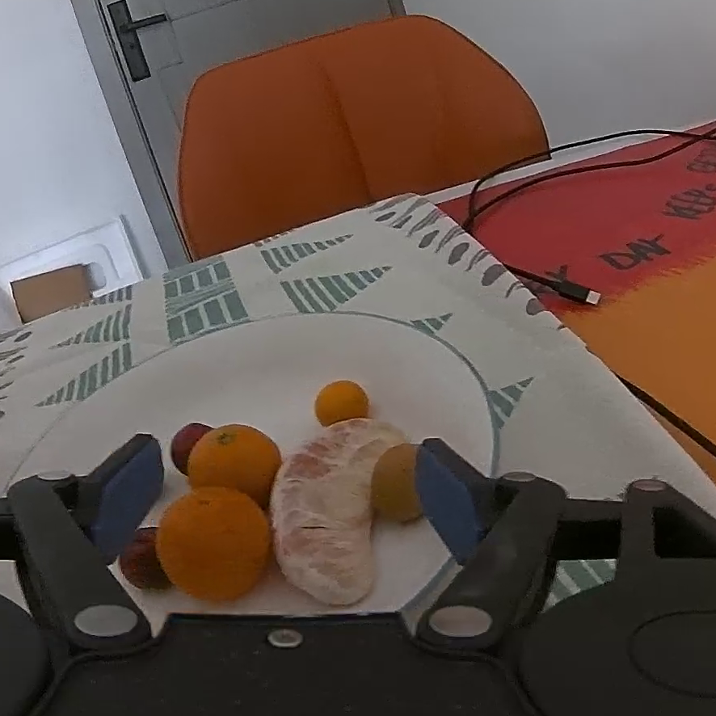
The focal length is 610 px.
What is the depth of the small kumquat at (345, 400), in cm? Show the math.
Real span ≈ 2.4 cm
Edges: (314, 407), (368, 396)
Span in the image = √((368 - 314)² + (407 - 396)²) = 55 px
Depth = focal length · real span / span in the image = 610 · 2.4 / 55 = 26.6 cm
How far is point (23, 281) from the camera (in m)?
1.664
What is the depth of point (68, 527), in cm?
7.6
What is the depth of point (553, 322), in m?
0.268
